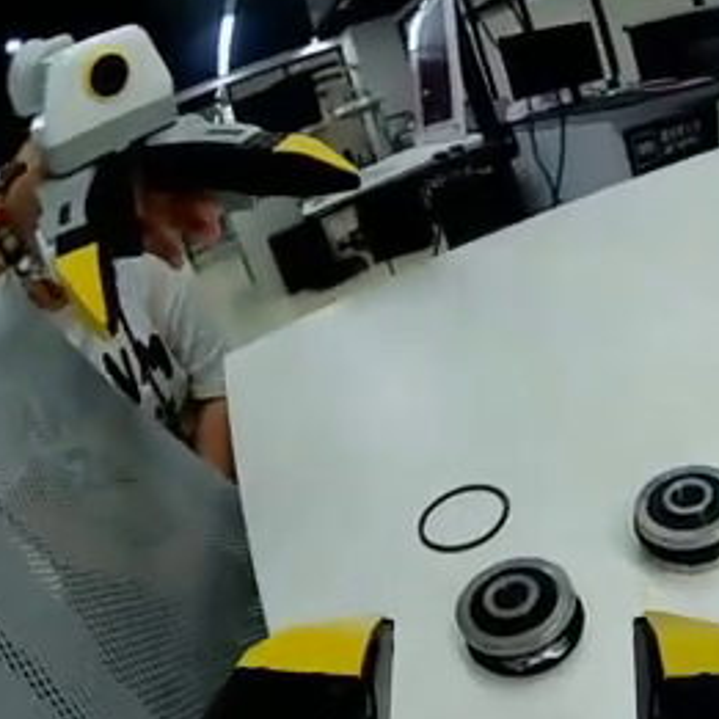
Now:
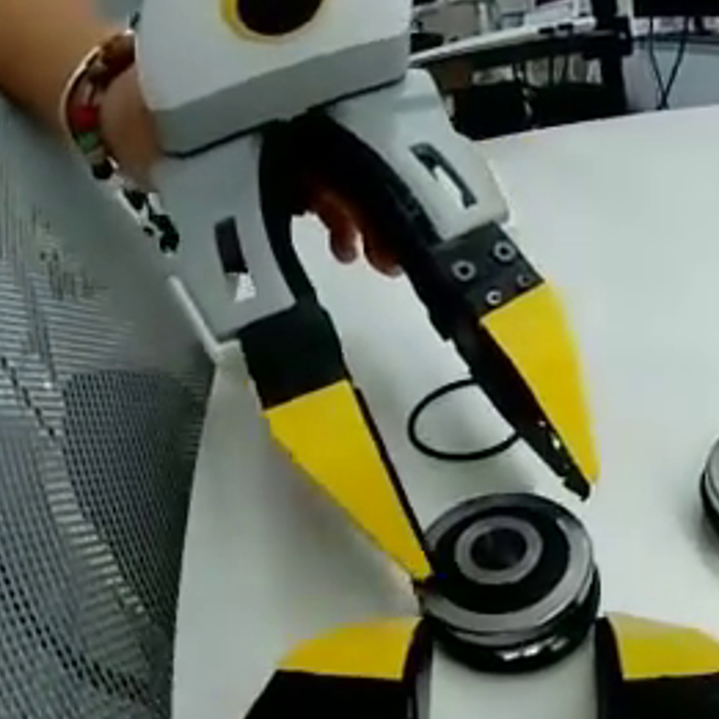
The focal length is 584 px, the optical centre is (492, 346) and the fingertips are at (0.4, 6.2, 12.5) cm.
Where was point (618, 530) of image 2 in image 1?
[582, 567]
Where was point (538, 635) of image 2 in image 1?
[547, 644]
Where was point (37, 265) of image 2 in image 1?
[61, 463]
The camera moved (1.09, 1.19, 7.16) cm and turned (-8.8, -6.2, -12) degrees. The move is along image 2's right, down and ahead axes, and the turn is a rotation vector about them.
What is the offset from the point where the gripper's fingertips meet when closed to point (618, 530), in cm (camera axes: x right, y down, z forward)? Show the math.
In image 1: (582, 567)
Lens distortion: too large to triangulate
Depth: about 14.6 cm
Right of the camera: about 3.3 cm
Down from the camera: about 4.9 cm
From the fingertips = (right, down, depth) - fingertips = (3.3, 4.9, 14.6) - (0.4, 6.2, 12.5) = (2.9, -1.3, 2.1) cm
Would the fingertips close on that exact spot? no
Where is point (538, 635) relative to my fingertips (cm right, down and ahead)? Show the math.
In image 1: (547, 644)
Lens distortion: too large to triangulate
Depth: about 11.0 cm
Right of the camera: about 1.0 cm
Down from the camera: about 6.0 cm
From the fingertips = (right, down, depth) - fingertips = (1.0, 6.0, 11.0) - (0.4, 6.2, 12.5) = (0.6, -0.2, -1.5) cm
Would the fingertips close on that exact spot? yes
